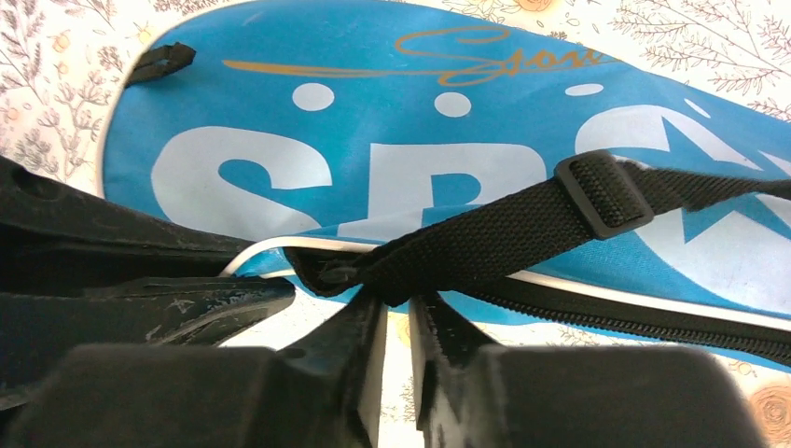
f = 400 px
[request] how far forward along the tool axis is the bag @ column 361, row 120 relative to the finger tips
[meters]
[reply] Around 0.086 meters.
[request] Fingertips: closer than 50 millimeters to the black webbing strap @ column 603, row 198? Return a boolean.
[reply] False
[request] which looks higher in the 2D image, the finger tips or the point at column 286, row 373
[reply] The finger tips.
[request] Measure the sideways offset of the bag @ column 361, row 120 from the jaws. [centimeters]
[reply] 1.8 centimeters to the left.
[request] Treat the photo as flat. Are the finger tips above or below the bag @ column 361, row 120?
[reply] Below.
